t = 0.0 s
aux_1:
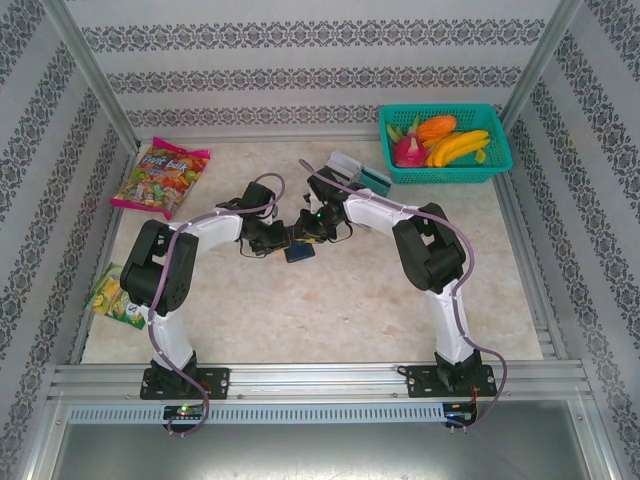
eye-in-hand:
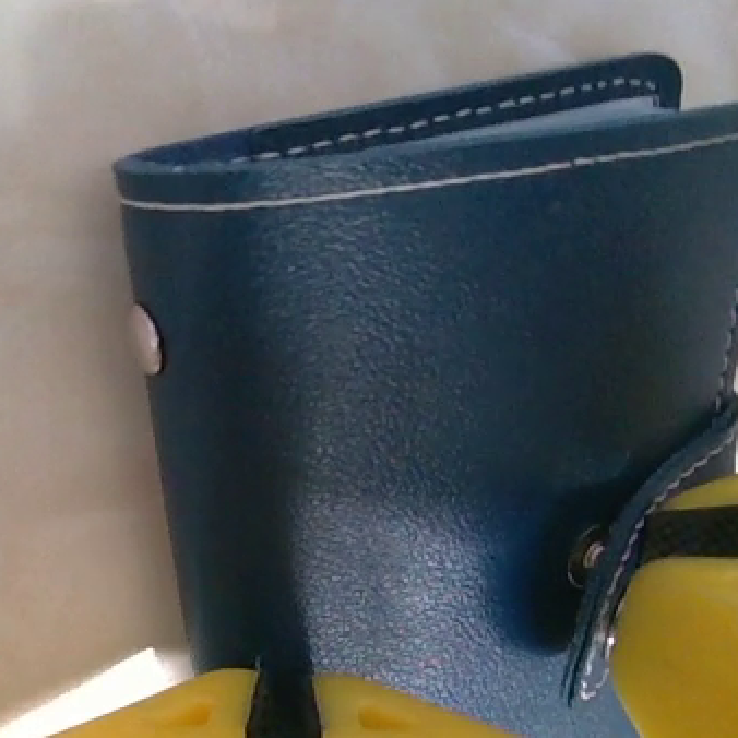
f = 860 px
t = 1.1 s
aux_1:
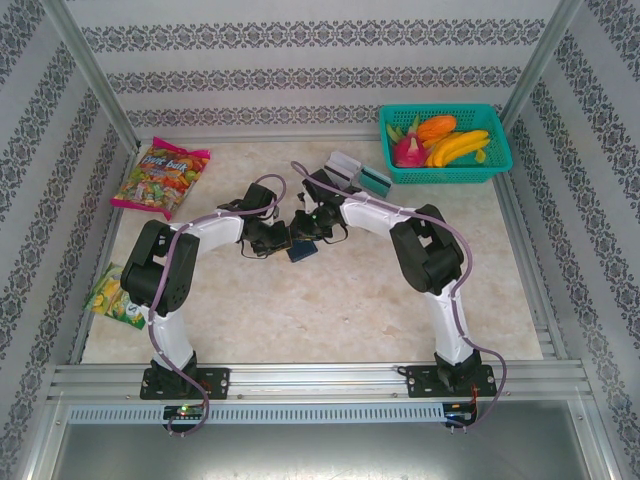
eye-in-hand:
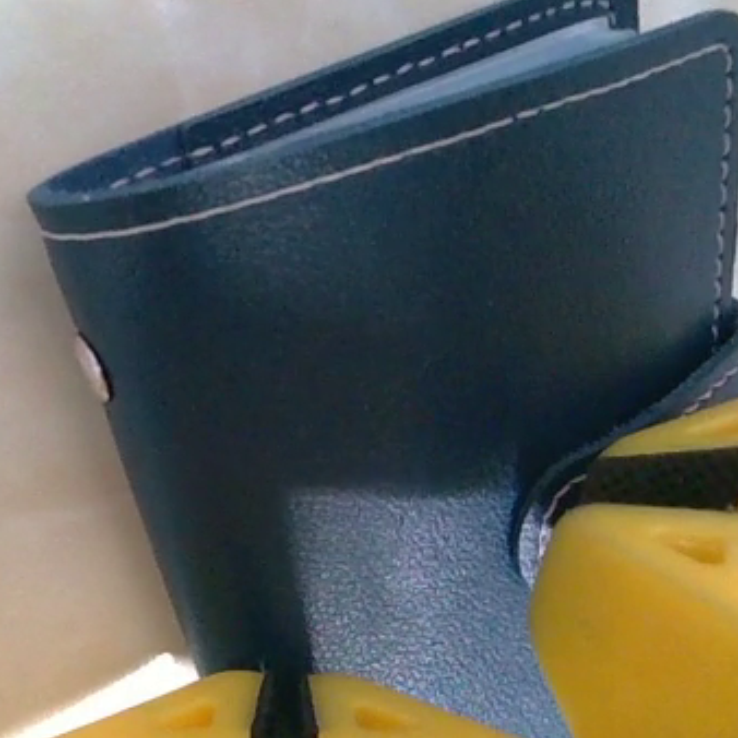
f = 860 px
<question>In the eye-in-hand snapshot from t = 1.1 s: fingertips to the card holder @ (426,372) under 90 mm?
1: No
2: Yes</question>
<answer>2</answer>
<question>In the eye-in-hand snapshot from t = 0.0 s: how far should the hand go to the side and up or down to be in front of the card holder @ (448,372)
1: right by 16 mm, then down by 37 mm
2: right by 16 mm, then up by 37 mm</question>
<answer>2</answer>
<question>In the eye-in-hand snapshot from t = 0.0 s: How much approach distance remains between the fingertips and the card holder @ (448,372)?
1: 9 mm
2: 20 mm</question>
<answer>1</answer>
